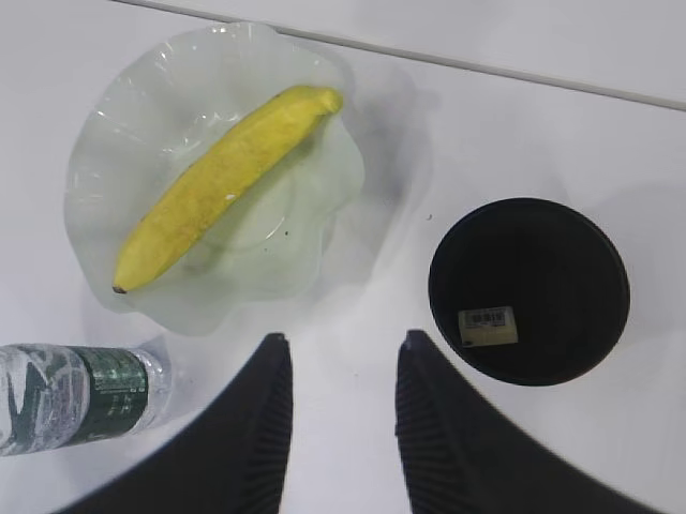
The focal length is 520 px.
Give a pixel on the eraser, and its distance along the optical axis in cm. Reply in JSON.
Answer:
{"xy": [490, 326], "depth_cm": 30.8}

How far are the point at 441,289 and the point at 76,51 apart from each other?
1.409 ft

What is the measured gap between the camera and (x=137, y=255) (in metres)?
0.350

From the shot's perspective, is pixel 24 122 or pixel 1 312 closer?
pixel 1 312

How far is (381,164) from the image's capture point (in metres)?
0.377

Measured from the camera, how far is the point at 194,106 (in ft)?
1.355

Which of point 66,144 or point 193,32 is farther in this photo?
point 66,144

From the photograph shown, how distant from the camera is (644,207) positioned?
1.046ft

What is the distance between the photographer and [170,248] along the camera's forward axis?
1.176 feet

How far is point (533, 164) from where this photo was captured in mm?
345

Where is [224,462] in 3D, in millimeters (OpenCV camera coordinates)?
(-16, 30, 70)

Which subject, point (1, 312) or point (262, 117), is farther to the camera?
point (1, 312)

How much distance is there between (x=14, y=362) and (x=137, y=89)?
0.212 meters

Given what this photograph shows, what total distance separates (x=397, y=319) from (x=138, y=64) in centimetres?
26.3

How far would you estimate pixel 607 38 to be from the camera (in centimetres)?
35.0

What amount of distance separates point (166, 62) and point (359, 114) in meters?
0.147

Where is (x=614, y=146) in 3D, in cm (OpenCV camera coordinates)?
(16.9, -5.7, 33.2)

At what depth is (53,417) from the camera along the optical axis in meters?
0.284
